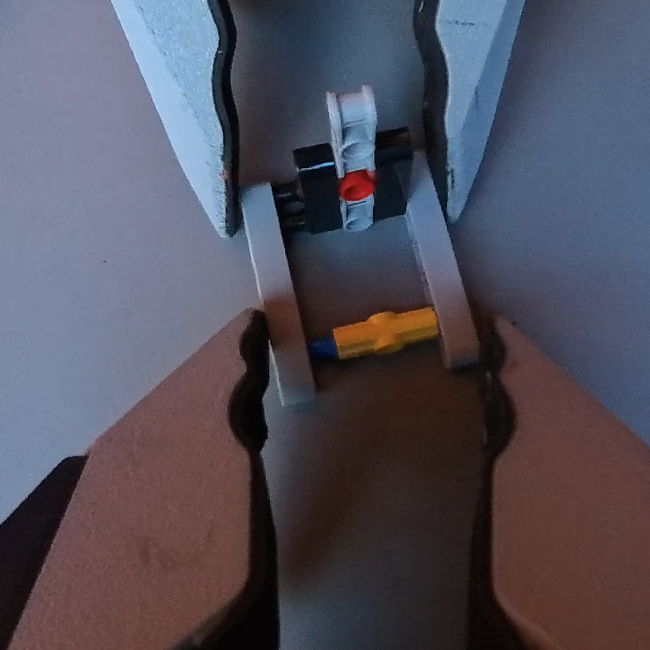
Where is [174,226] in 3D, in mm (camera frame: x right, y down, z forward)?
(-37, -23, 166)

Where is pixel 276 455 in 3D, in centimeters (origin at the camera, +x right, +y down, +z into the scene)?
(-1.1, 3.1, 14.8)

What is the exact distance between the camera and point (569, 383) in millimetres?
105

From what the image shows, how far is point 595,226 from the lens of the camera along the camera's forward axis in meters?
0.161

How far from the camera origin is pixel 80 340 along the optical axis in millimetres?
158

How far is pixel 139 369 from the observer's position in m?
0.155

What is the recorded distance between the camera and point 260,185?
0.531 ft

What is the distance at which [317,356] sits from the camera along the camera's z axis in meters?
0.152

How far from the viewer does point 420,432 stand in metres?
0.147

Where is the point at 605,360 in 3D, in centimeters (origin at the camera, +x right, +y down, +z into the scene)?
(6.8, 0.9, 15.0)

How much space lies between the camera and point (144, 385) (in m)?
0.154

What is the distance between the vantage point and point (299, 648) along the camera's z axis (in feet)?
0.441
